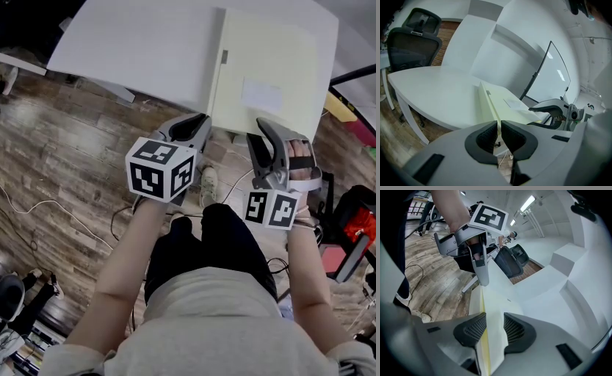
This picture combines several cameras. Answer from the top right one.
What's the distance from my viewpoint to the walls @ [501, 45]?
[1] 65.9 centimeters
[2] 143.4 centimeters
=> [1]
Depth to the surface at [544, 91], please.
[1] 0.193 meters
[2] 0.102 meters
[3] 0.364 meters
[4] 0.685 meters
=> [4]
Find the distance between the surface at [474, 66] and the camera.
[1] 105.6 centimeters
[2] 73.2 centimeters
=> [2]
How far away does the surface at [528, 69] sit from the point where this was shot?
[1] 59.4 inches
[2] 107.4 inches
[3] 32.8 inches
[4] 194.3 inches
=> [3]
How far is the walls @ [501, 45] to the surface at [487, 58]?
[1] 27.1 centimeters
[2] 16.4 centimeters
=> [1]
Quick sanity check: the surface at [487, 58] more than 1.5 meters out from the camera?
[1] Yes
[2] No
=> [2]
